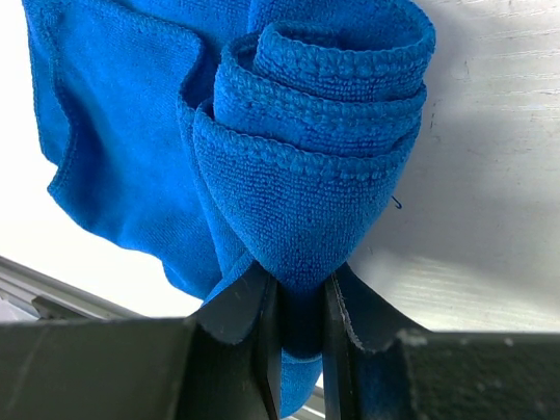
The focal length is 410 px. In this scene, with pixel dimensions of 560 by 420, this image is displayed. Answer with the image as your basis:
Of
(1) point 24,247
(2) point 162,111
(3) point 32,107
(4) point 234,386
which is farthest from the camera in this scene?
(1) point 24,247

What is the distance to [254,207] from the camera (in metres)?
0.102

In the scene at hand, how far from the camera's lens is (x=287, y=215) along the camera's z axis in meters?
0.100

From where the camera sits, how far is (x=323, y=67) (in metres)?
0.087

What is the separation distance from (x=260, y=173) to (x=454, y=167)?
0.063m

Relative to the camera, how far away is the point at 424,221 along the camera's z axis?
137 millimetres

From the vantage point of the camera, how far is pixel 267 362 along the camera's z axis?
0.079 metres

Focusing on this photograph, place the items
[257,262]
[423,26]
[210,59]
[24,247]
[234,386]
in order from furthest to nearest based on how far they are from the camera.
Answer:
[24,247] > [210,59] > [257,262] > [423,26] > [234,386]

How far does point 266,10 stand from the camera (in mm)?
110

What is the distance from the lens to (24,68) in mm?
251

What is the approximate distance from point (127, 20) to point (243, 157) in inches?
3.79

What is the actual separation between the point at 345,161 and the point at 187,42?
0.084 m

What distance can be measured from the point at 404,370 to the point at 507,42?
0.094m

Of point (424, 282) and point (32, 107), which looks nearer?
point (424, 282)

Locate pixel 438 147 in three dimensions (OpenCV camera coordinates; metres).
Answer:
(0.048, -0.019, 0.121)

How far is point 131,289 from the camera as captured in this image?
1.094ft

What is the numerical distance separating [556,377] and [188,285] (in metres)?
0.182

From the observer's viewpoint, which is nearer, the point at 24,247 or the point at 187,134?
the point at 187,134

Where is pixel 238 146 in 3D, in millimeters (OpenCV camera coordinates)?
(-10, -15, 96)

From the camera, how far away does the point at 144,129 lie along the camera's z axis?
18.3 centimetres

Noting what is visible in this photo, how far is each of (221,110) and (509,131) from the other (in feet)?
0.251

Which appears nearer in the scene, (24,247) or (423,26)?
(423,26)

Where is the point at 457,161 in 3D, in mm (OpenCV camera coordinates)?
(53, -15, 119)
